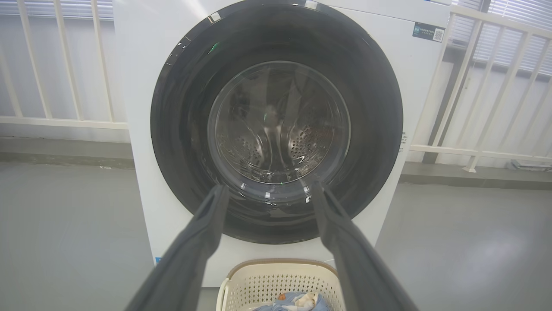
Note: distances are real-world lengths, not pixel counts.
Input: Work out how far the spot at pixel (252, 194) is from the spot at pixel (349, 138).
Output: 24.9 centimeters.
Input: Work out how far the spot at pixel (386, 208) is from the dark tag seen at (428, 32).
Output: 39.4 centimeters.
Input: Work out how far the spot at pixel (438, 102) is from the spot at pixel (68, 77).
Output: 229.8 centimeters.
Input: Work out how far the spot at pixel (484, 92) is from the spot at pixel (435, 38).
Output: 144.9 centimeters.
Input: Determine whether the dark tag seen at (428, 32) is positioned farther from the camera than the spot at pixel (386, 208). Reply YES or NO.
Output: NO.
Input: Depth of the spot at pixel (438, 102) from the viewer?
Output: 141.5 centimeters.
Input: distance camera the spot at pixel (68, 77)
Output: 114.2 centimeters.
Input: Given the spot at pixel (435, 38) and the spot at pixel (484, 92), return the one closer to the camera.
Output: The spot at pixel (435, 38).
